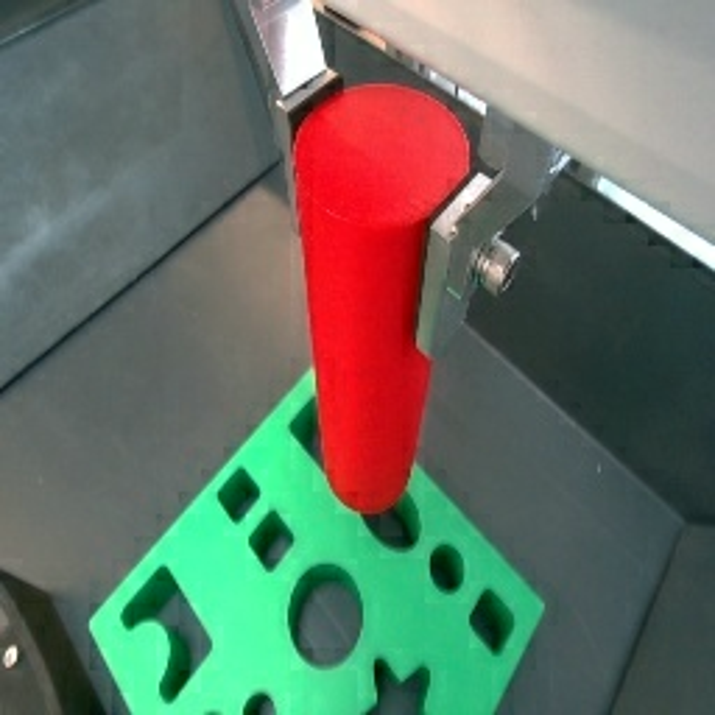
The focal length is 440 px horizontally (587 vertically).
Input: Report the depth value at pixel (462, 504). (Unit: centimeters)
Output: around 38.9 cm
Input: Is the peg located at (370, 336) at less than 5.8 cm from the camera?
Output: no
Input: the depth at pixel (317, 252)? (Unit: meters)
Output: around 0.127 m
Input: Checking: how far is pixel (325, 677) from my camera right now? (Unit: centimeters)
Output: around 28.9 cm
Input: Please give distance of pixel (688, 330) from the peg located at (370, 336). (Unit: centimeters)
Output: around 29.0 cm
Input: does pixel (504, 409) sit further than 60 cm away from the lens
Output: no
